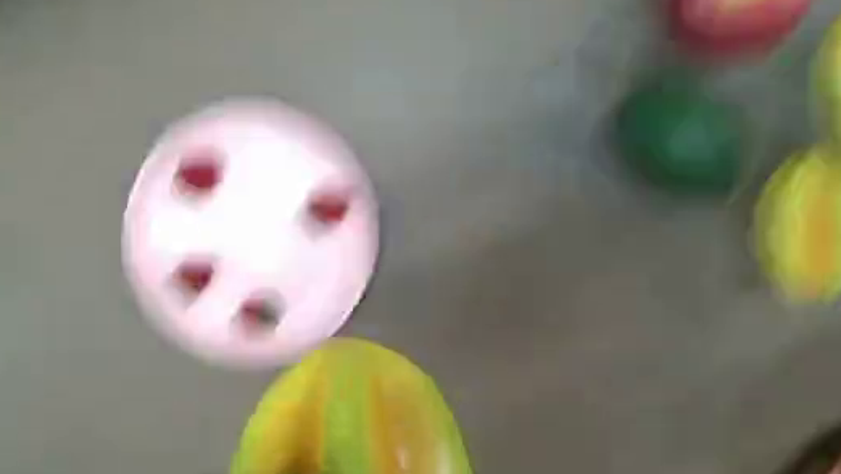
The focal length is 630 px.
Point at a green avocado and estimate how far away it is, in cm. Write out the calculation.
Pixel: (677, 134)
Opposite edges: (615, 130), (742, 138)
Span in pixels = sqrt((742 - 615)^2 + (138 - 130)^2) = 127 px
Actual span: about 8.6 cm
Depth = focal length * actual span / span in pixels = 630 * 8.6 / 127 = 42.7 cm
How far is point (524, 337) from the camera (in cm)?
53.3
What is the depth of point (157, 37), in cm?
47.7
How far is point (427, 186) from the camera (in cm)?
50.1
